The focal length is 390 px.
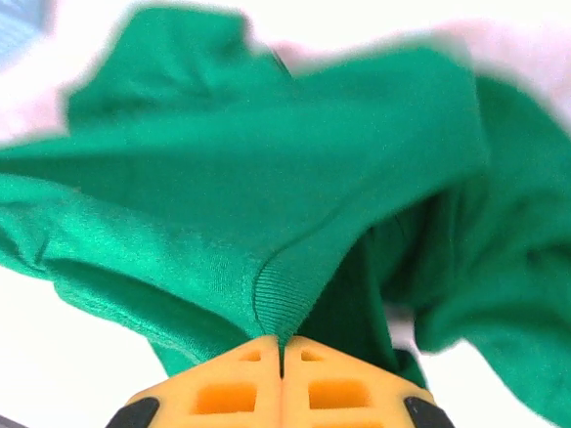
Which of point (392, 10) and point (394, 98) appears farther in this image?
point (392, 10)

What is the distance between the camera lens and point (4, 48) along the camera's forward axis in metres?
0.448

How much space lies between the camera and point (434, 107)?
18.5 centimetres

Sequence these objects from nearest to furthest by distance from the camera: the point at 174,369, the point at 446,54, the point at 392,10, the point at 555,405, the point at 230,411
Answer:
the point at 230,411 < the point at 555,405 < the point at 446,54 < the point at 392,10 < the point at 174,369

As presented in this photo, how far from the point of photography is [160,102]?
1.034 ft

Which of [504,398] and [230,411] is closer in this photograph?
[230,411]

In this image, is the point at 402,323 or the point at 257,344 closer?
the point at 257,344

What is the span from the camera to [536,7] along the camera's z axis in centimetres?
20.7

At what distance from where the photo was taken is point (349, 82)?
226 millimetres

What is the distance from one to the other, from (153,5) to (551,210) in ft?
1.172

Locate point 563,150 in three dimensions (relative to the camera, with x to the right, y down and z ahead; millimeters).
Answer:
(134, -30, 186)

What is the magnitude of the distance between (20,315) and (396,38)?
0.448 metres

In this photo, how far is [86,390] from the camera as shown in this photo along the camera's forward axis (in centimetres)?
33.9

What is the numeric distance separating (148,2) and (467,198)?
1.125ft

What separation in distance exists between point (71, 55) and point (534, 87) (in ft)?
1.438

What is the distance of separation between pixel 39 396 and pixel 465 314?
39.9 cm

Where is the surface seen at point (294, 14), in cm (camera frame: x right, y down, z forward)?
(0.7, -14.7, 28.1)

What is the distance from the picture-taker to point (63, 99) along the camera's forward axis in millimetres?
413

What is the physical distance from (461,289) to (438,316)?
0.056 feet

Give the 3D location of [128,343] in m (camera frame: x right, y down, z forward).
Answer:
(-0.132, 0.109, 0.320)

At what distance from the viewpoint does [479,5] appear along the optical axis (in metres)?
0.220

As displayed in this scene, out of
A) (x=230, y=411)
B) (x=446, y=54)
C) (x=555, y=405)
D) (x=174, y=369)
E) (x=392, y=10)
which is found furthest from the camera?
(x=174, y=369)

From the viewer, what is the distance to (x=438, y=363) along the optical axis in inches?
8.17
